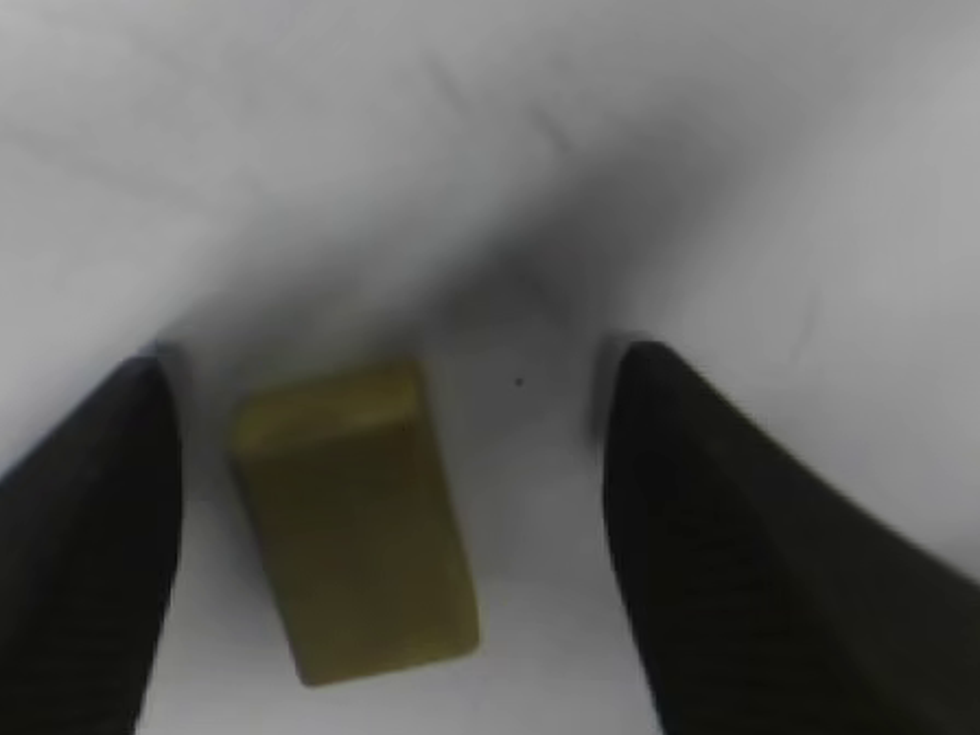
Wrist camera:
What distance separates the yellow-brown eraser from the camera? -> About 11.6 cm
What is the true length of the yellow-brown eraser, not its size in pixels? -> About 3.5 cm
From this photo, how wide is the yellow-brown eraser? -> About 2.2 cm
